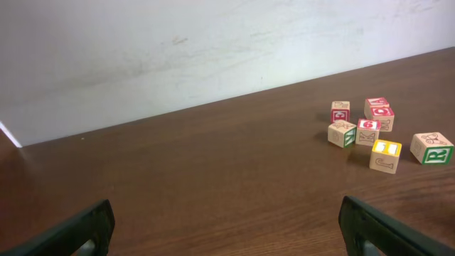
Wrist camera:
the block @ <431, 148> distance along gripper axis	7.2 in.
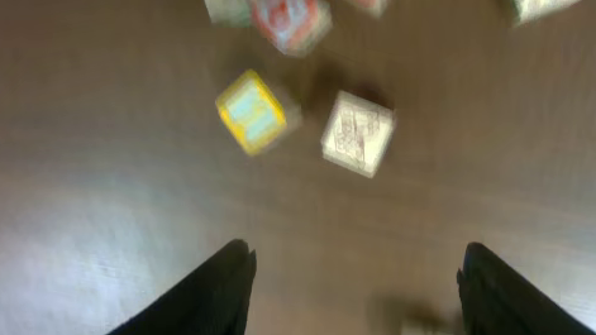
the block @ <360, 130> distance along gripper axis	4.5 in.
